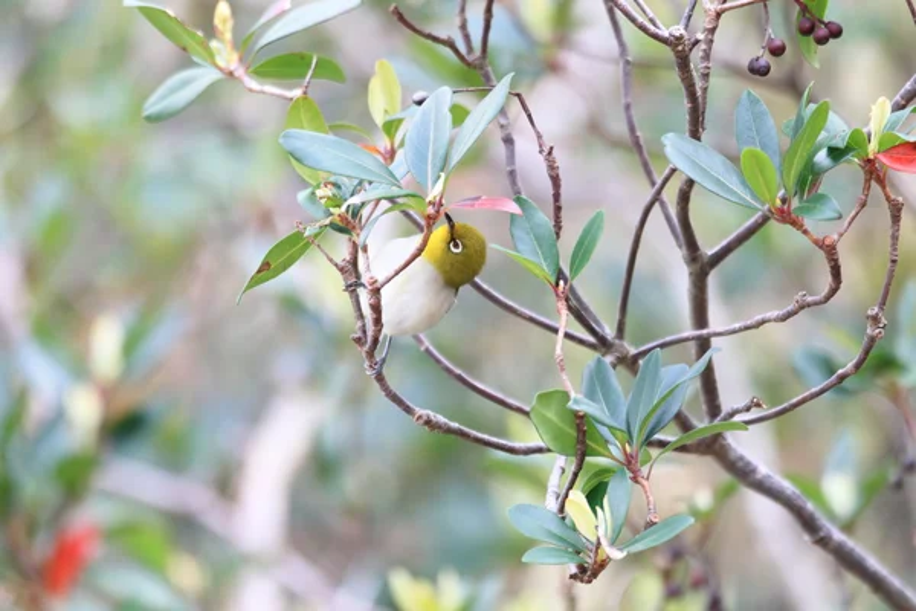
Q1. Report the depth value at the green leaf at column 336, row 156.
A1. approx. 23 inches

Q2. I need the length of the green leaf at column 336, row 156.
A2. approx. 2 inches

